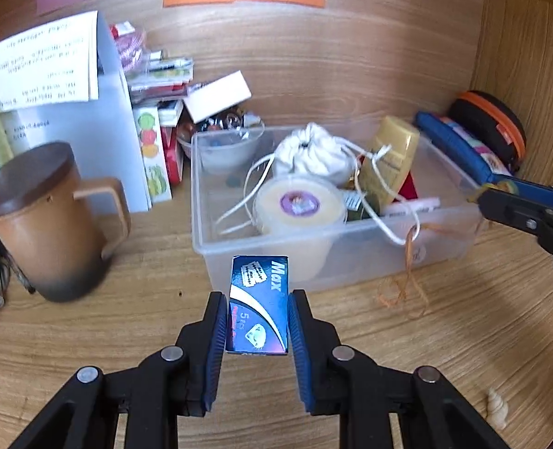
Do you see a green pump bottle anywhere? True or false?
False
Please give distance of the surface at (402, 411) from the round tub @ (299, 207). Round it. Reply in plain English.
They're about 16 centimeters apart.
Find a brown lidded mug. Give the pixel, then the depth in centimeters.
(51, 225), 15 centimeters
Could you tell me how far apart the white pouch @ (310, 151) and the surface at (345, 358) really are? Round it. Reply in plain English.
I get 18 centimeters.
